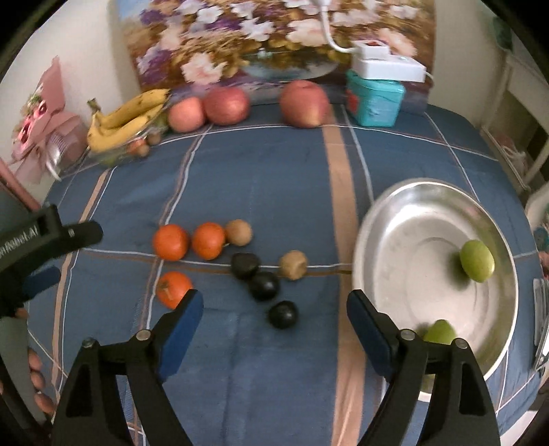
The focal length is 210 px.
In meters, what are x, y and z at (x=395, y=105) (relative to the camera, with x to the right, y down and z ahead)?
(0.183, -0.194, 0.233)

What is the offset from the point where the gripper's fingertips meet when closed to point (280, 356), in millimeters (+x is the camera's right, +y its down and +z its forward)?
(5, 64, 24)

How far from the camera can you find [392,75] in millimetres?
195

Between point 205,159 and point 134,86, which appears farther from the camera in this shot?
point 134,86

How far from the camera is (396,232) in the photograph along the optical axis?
190mm

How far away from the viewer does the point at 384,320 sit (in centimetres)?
7.6

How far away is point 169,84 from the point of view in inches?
11.35

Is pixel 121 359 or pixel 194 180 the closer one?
pixel 121 359

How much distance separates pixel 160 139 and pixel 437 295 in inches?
18.21

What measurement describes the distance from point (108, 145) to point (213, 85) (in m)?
0.217

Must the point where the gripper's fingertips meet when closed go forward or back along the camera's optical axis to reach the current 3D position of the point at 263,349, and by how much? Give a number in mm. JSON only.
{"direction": "forward", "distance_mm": 28}

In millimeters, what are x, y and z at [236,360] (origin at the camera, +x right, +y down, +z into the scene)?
(-31, 106, 155)

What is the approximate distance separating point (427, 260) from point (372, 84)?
0.773 ft

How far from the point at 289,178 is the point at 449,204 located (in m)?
0.197

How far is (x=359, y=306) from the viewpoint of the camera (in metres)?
0.091

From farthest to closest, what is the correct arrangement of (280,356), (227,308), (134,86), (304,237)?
(134,86)
(304,237)
(227,308)
(280,356)

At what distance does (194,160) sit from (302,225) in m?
0.183

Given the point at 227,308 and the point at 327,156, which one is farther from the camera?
the point at 327,156

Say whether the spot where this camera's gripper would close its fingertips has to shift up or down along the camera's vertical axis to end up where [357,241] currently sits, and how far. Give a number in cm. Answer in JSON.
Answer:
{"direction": "up", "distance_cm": 3.1}

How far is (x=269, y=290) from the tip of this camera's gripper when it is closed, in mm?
38

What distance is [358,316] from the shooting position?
91 millimetres

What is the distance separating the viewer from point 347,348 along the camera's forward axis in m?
0.149

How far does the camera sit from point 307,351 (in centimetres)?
15.3

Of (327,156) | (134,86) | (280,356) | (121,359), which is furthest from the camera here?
(134,86)

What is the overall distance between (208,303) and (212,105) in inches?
11.23

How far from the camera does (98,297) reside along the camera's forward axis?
0.191m

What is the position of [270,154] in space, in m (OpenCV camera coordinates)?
(-0.003, -0.102, 0.255)
